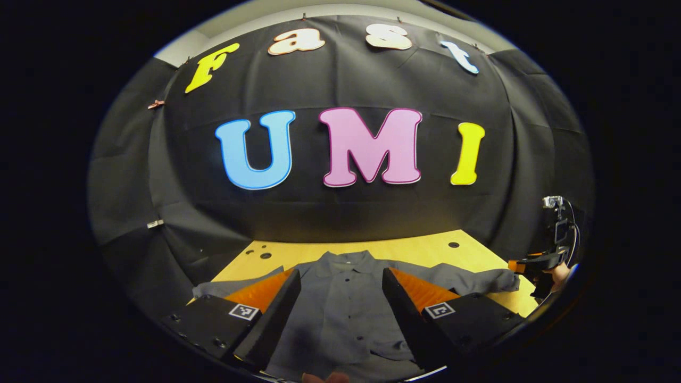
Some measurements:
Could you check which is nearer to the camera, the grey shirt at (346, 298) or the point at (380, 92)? the grey shirt at (346, 298)
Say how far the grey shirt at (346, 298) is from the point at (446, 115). 77.1 cm
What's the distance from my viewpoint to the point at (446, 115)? 48.1 cm
